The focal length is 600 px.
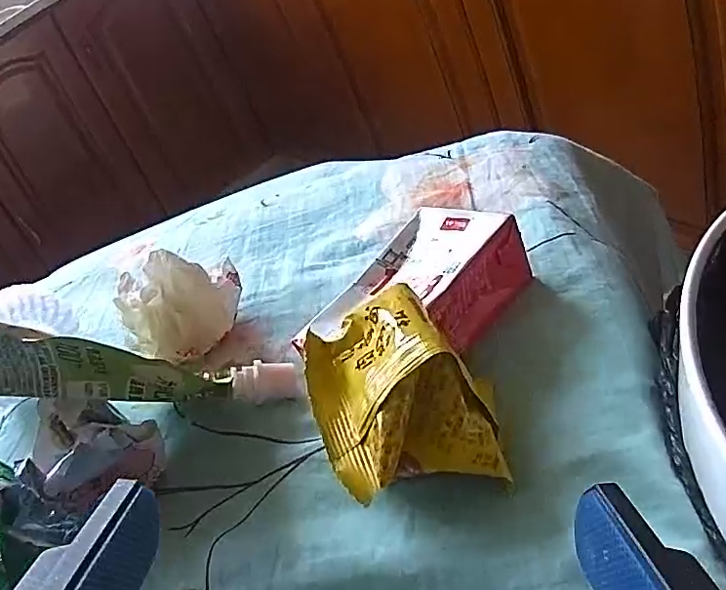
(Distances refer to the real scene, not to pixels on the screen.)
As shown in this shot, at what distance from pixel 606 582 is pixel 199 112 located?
1.42 metres

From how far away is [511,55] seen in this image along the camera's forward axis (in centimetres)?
75.2

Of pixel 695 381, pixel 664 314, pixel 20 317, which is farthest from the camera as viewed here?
pixel 20 317

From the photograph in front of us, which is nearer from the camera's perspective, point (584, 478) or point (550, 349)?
point (584, 478)

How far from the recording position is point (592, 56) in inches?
25.73

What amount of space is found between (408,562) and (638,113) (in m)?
0.67

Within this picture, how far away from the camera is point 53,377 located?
20.1 cm

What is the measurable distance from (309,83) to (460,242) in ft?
3.46

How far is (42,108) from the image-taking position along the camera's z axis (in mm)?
1158

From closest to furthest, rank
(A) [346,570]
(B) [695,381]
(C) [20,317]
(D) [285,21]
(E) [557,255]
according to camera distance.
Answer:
(B) [695,381] < (A) [346,570] < (E) [557,255] < (C) [20,317] < (D) [285,21]

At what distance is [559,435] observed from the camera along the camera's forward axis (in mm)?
170

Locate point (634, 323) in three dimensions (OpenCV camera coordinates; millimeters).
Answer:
(93, 9, 191)

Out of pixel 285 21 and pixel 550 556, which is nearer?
pixel 550 556

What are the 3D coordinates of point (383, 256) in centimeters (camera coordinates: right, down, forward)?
(0.8, -1.5, 23.0)

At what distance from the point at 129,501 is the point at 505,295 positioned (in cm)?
15.6

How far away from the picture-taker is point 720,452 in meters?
0.12

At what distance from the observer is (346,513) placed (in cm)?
17.8

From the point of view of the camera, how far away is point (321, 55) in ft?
3.53

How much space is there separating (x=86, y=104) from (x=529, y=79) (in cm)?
97.1

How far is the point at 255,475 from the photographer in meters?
0.20

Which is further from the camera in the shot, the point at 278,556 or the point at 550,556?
the point at 278,556

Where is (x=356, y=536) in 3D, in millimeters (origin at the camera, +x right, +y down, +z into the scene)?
(-2, 73, 170)

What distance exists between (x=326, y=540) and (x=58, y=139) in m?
1.30
